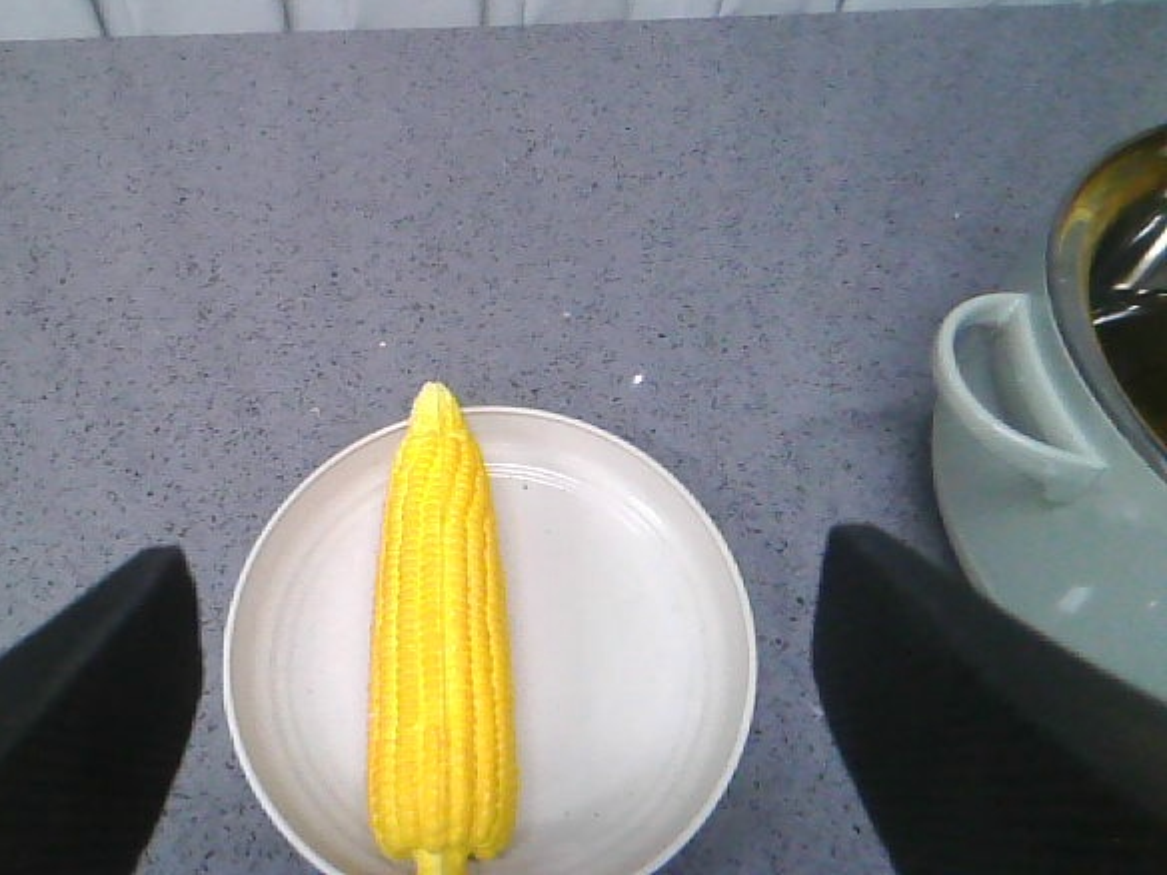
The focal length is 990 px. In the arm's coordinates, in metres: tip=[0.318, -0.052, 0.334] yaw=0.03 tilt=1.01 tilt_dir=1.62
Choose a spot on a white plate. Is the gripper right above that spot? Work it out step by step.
White plate: at (628, 594)
Where the gripper would land: below the picture
Error right in the picture ≈ 0.050 m
Error up in the picture ≈ 0.112 m
Picture right, in the arm's axes = (cos(yaw), sin(yaw)) = (cos(0.03), sin(0.03)) = (1.000, 0.030)
Picture up, in the arm's axes = (-sin(yaw), cos(yaw)) = (-0.030, 1.000)
Move = error right × picture right + error up × picture up = 0.050 × (1.000, 0.030) + 0.112 × (-0.030, 1.000) = (0.047, 0.114) m
New position = tip + move = (0.318, -0.052) + (0.047, 0.114) = (0.365, 0.062) m
Length of the move = √(0.047² + 0.114²) = 0.123 m
Lined up (within 0.02 m)? 0.123 ≥ 0.02, so no
